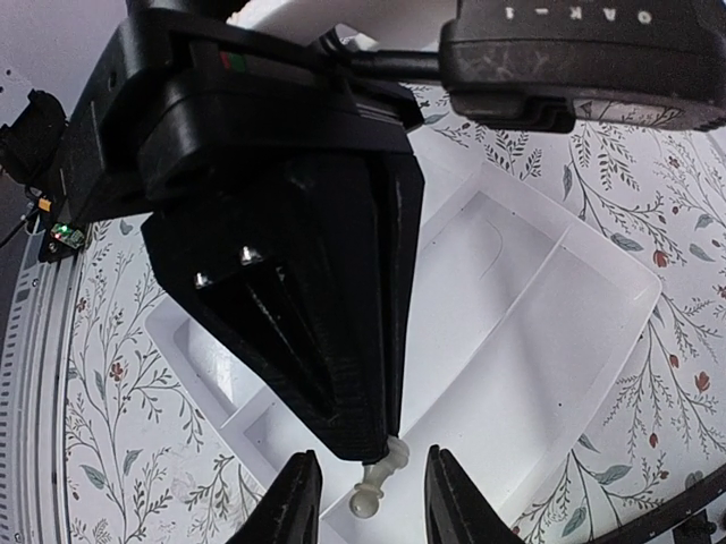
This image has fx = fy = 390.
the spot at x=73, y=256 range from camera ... 13.4 in
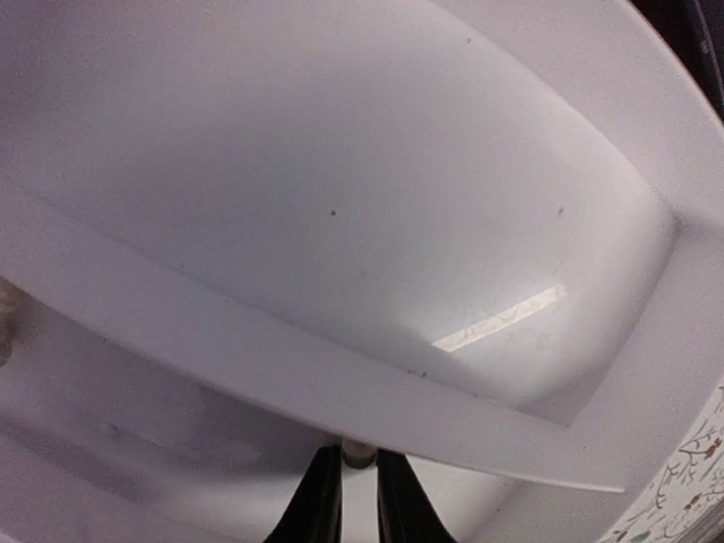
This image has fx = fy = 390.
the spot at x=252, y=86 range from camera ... 2.7 in
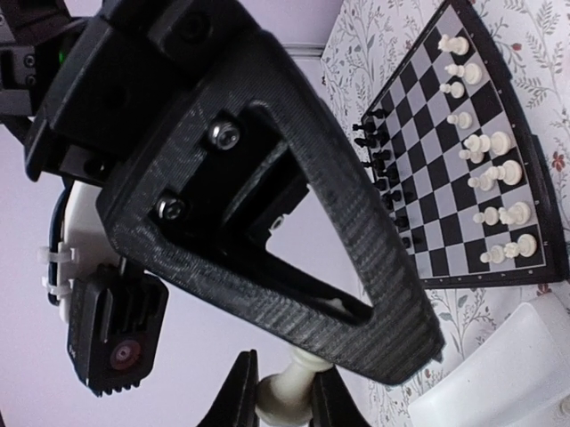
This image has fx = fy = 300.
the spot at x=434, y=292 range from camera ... 13.4 in
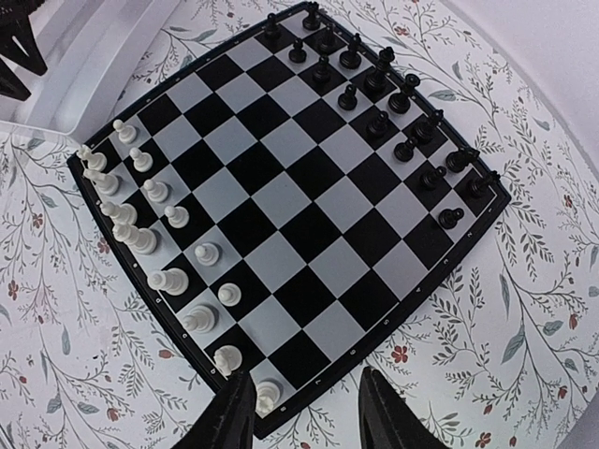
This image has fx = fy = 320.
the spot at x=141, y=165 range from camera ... 8.7 in
